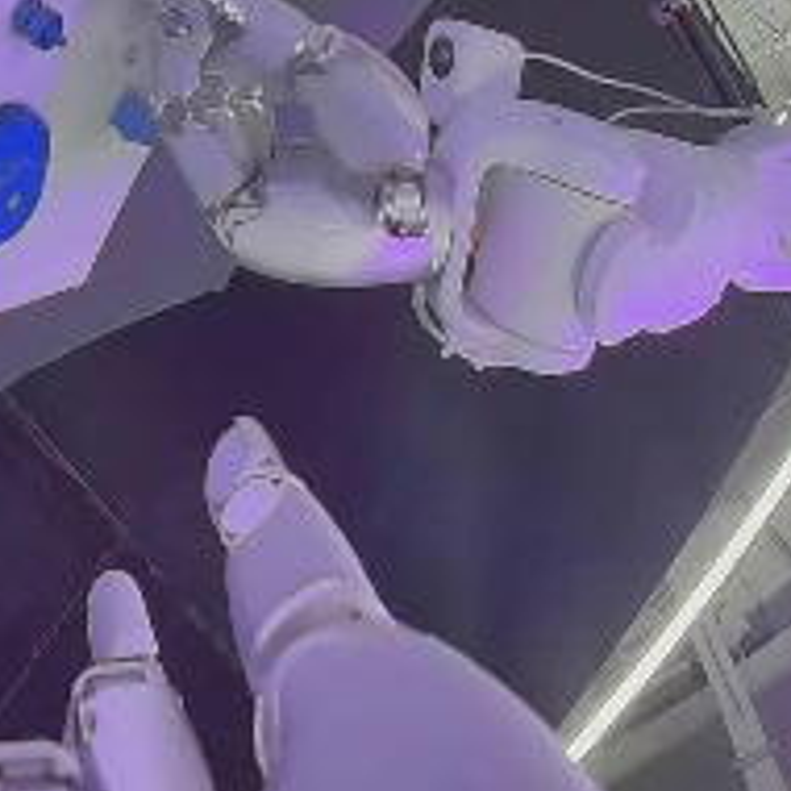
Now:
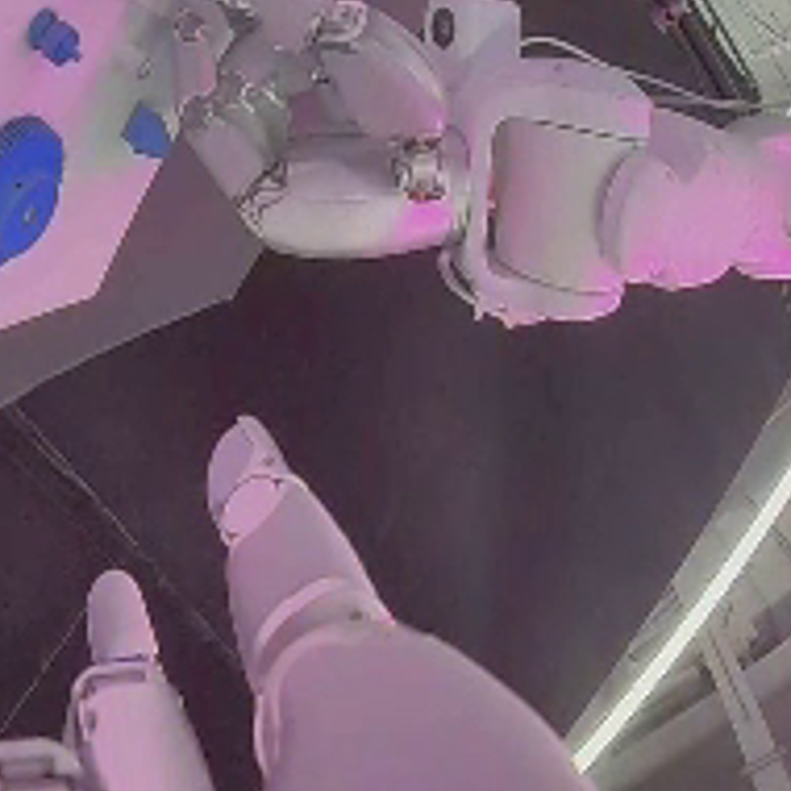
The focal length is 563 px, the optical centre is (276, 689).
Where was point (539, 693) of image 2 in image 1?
[534, 688]
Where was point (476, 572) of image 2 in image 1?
[469, 563]
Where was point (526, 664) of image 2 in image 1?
[518, 655]
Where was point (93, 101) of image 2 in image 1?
[80, 87]
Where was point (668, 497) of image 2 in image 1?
[661, 491]
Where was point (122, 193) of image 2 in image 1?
[110, 181]
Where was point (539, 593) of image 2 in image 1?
[531, 585]
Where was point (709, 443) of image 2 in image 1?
[703, 437]
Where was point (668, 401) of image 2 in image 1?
[662, 395]
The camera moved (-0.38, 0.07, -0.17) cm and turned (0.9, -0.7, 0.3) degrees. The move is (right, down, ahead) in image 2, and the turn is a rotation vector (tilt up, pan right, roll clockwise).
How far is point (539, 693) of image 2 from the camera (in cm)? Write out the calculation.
In image 1: (534, 688)
Lens distortion: too large to triangulate
Estimated depth ≈ 134.2 cm
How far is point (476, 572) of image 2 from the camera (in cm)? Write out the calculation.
In image 1: (469, 563)
Lens distortion: too large to triangulate
Estimated depth ≈ 122.2 cm
